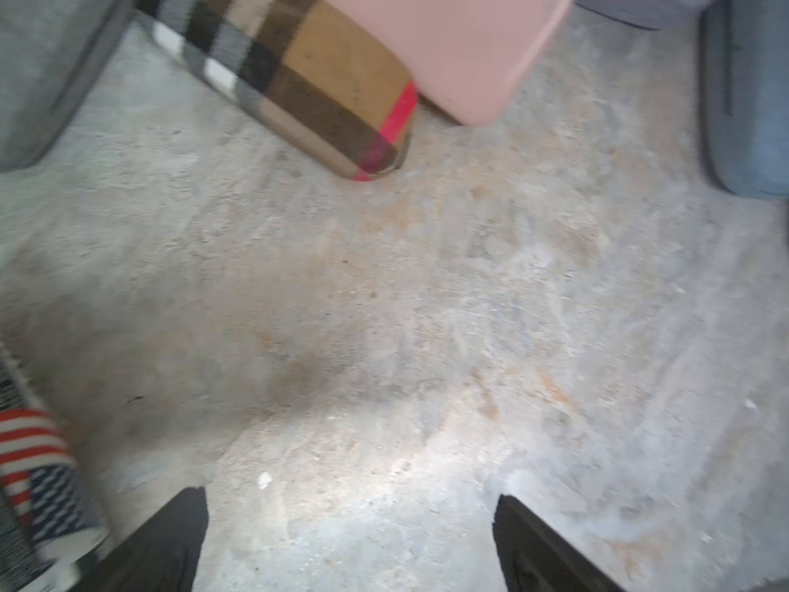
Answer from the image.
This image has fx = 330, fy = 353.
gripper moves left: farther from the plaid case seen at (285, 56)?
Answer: Nope
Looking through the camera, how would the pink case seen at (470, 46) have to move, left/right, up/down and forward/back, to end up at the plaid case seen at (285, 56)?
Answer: Left: 9.7 cm, down: 1.6 cm and back: 1.4 cm
